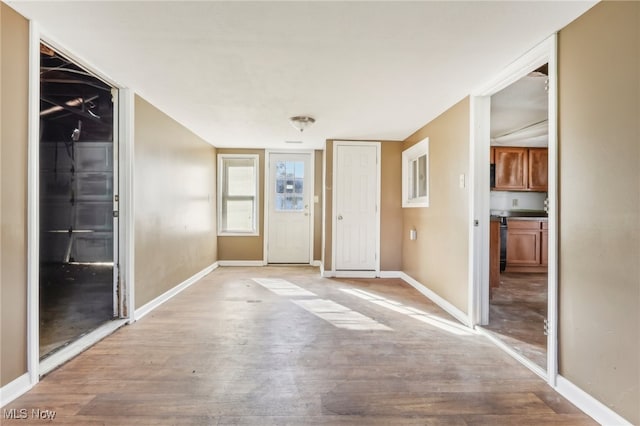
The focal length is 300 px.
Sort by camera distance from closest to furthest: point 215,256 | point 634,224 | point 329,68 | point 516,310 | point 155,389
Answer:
point 634,224 < point 155,389 < point 329,68 < point 516,310 < point 215,256

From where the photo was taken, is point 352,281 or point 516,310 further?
point 352,281

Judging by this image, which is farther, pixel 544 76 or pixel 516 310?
pixel 516 310

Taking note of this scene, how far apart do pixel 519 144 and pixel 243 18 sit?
526cm

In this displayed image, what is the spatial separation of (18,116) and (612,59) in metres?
3.22

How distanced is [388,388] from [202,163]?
4.22 metres

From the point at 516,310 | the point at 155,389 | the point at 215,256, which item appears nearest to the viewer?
the point at 155,389

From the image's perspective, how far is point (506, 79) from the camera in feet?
7.68

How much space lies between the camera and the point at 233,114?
353 cm

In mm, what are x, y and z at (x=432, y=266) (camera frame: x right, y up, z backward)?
(1374, -654, -3670)

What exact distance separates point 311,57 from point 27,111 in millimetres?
1799

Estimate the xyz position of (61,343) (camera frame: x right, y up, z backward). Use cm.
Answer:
(-198, -100, -230)

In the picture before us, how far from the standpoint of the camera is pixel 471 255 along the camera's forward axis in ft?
9.05

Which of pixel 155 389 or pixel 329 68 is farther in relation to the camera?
pixel 329 68

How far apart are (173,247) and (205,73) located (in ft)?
7.19

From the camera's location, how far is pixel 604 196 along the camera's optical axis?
154 cm

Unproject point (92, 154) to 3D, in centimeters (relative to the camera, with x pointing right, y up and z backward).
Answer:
(-354, 91, -468)

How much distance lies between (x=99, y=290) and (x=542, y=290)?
18.6 ft

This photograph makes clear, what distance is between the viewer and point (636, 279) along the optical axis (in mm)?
1388

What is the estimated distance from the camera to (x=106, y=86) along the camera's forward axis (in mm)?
2803

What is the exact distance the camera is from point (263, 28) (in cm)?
182

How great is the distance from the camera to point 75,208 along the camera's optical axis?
4684 millimetres

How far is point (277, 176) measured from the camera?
5.77 m
